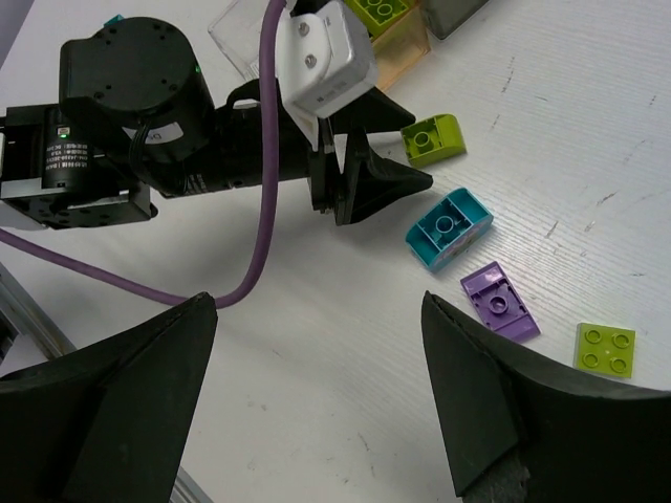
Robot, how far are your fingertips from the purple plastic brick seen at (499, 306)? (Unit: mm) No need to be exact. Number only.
203

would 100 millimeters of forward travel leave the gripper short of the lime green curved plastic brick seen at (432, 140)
yes

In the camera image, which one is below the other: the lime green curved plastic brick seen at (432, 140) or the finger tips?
the finger tips

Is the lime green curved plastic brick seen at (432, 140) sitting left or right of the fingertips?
right

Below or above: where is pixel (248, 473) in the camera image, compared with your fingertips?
below

